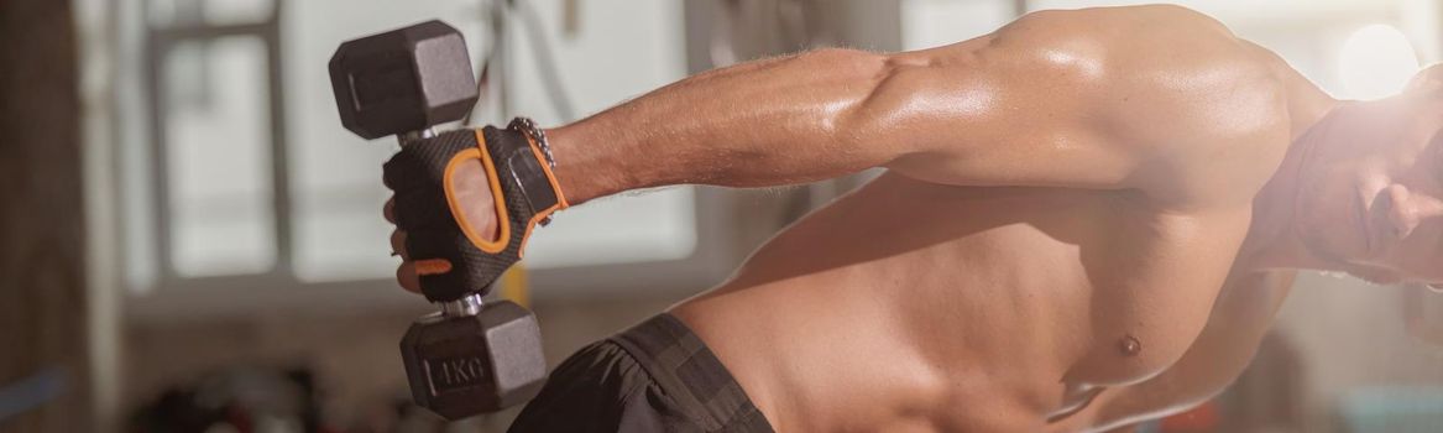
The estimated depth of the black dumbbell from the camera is 1.52 m.
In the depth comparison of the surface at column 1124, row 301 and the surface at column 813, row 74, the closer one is the surface at column 813, row 74.
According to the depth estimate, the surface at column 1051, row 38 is 1.62 m from the camera.
